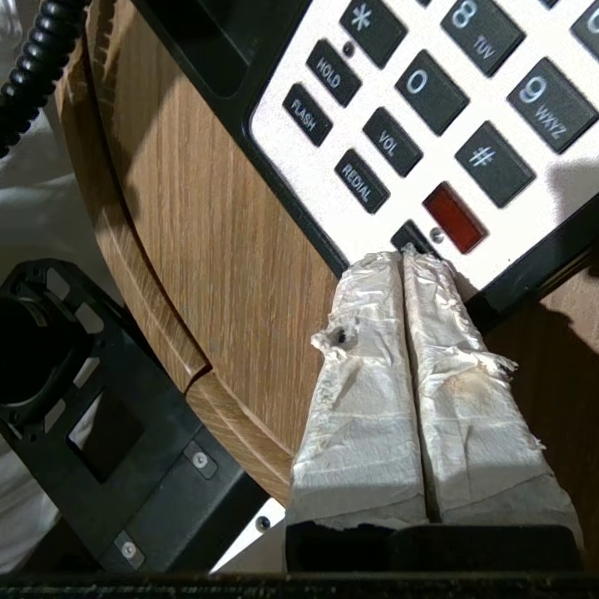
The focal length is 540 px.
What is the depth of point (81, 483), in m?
0.432
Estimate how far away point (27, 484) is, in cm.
78.2
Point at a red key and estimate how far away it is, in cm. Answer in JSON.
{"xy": [455, 218], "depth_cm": 11.6}
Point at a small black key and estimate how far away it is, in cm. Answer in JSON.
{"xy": [410, 238], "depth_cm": 12.4}
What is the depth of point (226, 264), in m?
0.205
